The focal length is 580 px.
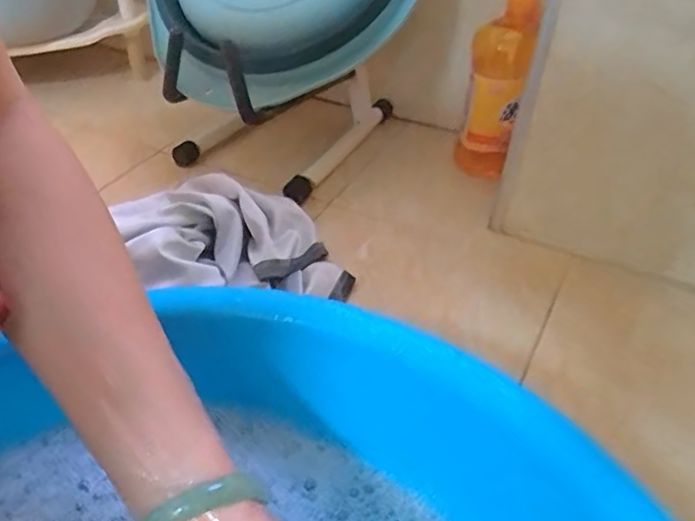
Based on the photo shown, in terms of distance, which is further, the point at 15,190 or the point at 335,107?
the point at 335,107

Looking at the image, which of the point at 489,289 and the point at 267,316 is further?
the point at 489,289

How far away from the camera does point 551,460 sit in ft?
0.99

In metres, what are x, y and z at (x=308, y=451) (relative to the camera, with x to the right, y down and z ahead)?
(-0.028, 0.133, 0.396)

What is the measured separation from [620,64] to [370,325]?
0.37m

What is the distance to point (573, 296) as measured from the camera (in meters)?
0.66

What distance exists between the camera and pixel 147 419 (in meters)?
0.27

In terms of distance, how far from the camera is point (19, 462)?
0.35 metres

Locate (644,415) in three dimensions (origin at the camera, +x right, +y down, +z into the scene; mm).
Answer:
(284, 150, 582)

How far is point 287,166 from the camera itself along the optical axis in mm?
891

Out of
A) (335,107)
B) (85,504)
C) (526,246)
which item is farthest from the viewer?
(335,107)

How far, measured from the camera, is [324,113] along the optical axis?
36.15 inches

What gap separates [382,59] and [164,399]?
0.77 meters

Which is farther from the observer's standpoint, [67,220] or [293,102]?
[293,102]

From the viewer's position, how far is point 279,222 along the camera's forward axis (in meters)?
0.66

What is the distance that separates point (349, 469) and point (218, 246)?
0.989 feet

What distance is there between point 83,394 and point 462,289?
46.9 centimetres

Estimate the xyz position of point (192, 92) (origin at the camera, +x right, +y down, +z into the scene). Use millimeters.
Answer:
(-199, -214, 725)

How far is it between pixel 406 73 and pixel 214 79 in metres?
0.32

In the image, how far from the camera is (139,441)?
10.32 inches

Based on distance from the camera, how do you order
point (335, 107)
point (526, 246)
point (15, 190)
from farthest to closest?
point (335, 107), point (526, 246), point (15, 190)

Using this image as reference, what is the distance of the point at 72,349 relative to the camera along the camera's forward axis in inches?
10.36

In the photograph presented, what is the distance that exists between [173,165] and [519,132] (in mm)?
493
